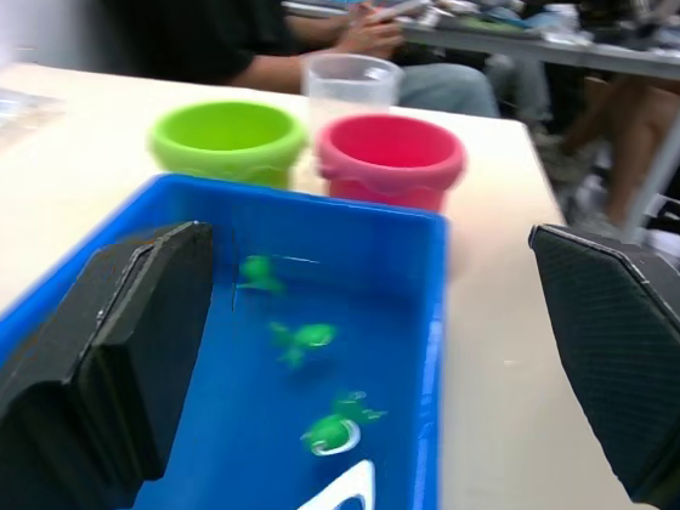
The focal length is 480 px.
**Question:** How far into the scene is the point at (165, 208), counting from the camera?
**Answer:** About 12.4 inches.

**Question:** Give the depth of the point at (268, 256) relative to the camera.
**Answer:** About 12.9 inches.

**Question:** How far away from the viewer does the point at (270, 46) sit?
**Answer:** About 39.3 inches.

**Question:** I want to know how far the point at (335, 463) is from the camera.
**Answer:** About 8.8 inches.

